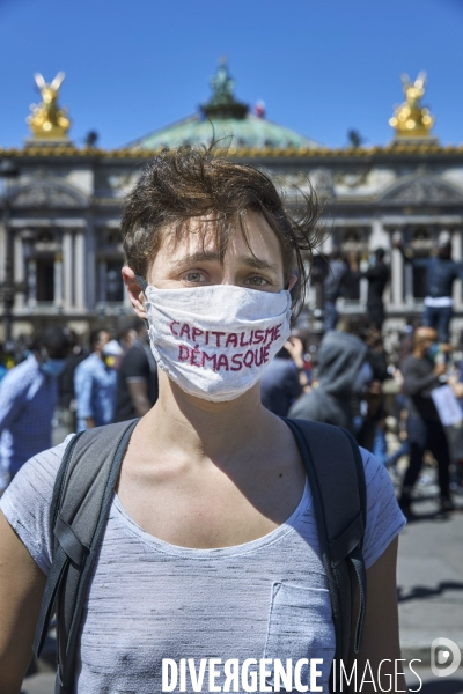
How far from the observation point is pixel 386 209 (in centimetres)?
3622

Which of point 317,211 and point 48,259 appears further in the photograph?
point 48,259

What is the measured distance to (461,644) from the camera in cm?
399

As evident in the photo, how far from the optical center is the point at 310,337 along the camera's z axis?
9.25 m

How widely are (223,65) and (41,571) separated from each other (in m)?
51.4

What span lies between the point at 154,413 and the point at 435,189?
36409mm

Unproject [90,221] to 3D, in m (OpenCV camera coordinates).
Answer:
(-6.73, -6.01, 36.78)

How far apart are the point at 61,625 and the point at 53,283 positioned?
38150 millimetres

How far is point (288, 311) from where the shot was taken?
155 cm

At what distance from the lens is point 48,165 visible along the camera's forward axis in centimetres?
3588

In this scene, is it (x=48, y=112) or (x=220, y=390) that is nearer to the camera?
(x=220, y=390)

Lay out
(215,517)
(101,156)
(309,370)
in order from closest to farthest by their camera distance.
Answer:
(215,517), (309,370), (101,156)

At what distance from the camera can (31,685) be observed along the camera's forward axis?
3.80m

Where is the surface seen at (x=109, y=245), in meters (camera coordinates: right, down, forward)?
(-5.92, -4.91, 37.28)

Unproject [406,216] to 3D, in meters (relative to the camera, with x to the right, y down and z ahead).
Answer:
(8.28, -6.15, 36.28)

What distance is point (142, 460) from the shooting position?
146 centimetres

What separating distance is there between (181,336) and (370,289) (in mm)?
8860

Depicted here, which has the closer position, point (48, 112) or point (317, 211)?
point (317, 211)

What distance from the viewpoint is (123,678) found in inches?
51.8

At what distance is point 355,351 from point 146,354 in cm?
142

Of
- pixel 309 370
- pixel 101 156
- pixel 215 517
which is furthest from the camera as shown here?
pixel 101 156

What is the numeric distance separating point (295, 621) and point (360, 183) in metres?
36.7

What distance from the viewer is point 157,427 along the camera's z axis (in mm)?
1490
